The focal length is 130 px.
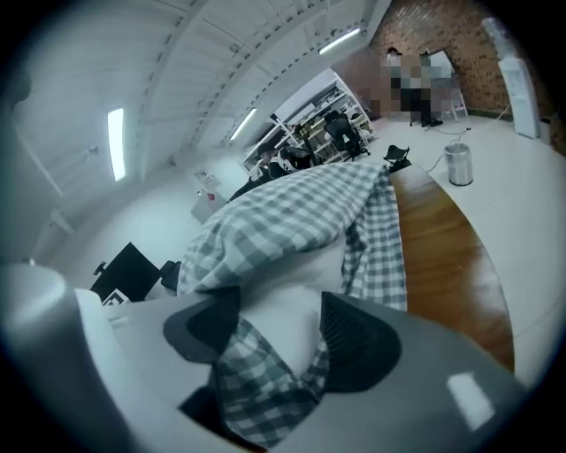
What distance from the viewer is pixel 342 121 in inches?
78.14

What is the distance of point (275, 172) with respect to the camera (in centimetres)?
140.0

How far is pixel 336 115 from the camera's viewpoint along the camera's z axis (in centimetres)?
197.9
